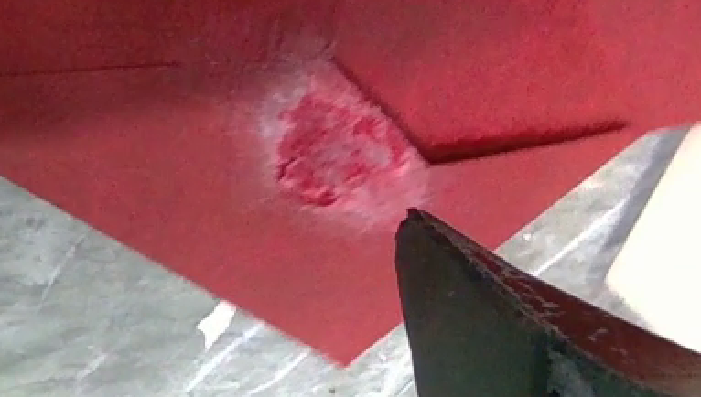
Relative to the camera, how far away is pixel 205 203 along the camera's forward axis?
175 millimetres

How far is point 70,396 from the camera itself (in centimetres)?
20.9

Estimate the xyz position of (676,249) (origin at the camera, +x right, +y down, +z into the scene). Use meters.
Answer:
(0.094, 0.014, 0.252)

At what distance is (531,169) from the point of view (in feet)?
0.722

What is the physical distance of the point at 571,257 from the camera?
0.276 meters

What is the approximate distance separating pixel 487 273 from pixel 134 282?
0.337 ft

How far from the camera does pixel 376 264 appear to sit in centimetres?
22.1

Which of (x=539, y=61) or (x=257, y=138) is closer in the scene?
(x=257, y=138)

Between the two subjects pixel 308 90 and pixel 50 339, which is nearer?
pixel 308 90

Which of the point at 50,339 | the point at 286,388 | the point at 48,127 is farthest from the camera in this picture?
the point at 286,388

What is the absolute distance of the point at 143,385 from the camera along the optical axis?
0.723 feet

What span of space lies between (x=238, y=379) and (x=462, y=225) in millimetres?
81

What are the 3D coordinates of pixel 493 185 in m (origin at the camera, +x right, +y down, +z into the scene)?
(0.036, -0.004, 0.218)

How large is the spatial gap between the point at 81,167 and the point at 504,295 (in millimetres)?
88

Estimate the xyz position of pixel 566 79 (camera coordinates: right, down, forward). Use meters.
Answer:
(0.051, -0.029, 0.199)

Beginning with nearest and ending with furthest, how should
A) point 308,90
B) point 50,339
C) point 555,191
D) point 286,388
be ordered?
point 308,90, point 50,339, point 555,191, point 286,388

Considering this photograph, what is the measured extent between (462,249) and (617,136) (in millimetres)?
122

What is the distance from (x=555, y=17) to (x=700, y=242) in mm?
94

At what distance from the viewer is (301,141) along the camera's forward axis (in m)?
0.173

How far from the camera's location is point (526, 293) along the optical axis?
0.107 metres

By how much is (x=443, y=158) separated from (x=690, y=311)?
104 mm

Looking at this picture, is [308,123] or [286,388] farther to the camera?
[286,388]

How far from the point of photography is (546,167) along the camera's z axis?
0.223 metres
